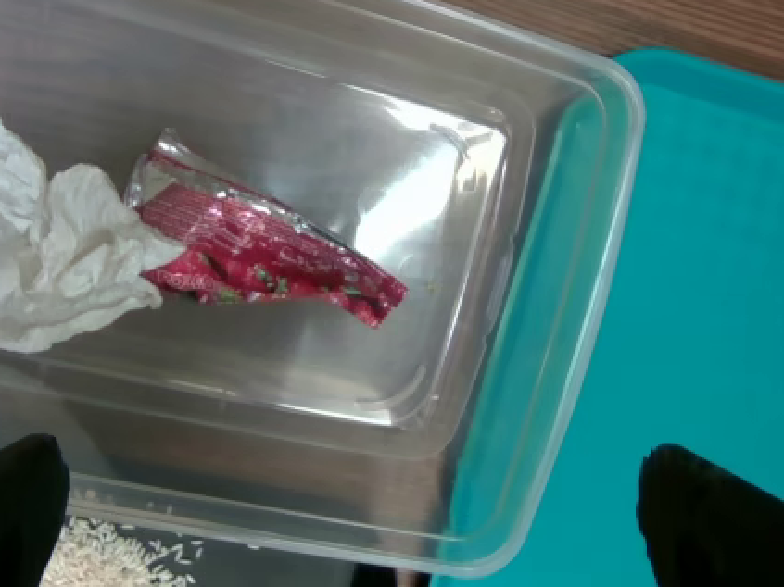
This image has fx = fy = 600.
Operator: So if I just push forward from here, do I pass within 3 centimetres of the red wrapper? Write 1 for yes and 0 for no.
Robot: 0
Operator: How far to the side of the end effector does the white tissue lie? Give it in centimetres.
Robot: Left by 11.6 centimetres.
Operator: Tell me the along-axis distance from the gripper's tips to the white tissue. Give it in centimetres.
Robot: Approximately 14.5 centimetres.
Operator: Would the hand remain short of the red wrapper following a 20 centimetres forward move along its axis? Write 1 for yes and 0 for no.
Robot: 0
